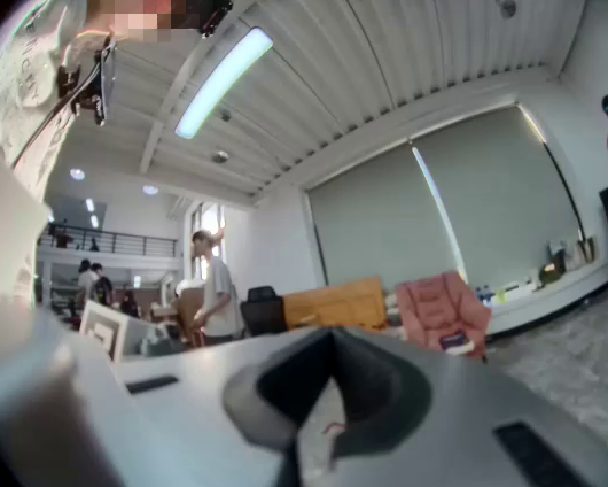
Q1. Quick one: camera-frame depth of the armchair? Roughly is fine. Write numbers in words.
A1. four feet

